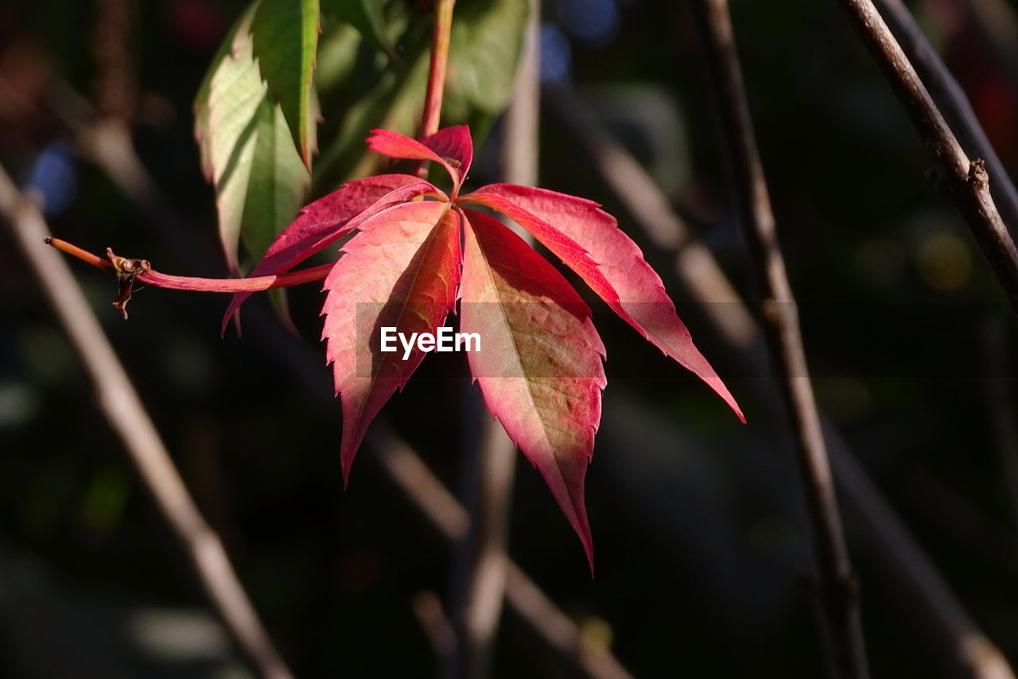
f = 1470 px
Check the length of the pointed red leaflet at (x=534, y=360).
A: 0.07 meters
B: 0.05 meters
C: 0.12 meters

A

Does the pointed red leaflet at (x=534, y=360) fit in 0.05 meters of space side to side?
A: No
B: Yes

B

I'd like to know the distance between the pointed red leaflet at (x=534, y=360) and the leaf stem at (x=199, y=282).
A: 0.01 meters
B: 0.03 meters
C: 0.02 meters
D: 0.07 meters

D

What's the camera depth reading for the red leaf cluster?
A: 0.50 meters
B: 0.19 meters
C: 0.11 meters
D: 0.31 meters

D

